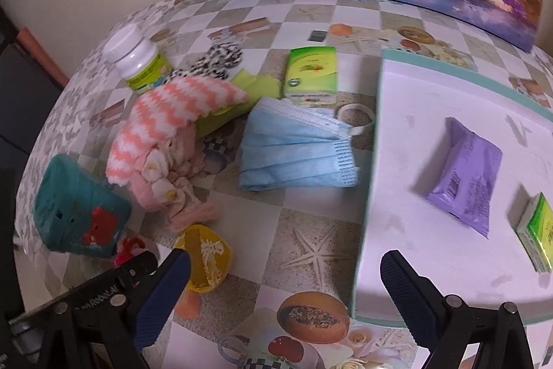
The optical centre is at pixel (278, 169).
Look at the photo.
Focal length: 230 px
With the camera at the origin and axes x right, y down, z forward, what are the coordinates of the mask in cm? (0.6, -2.6, 17.2)
Give me the signed offset of the purple packet from the camera along each of the axes x right, y down, z forward, in cm. (13.9, 0.7, 14.3)
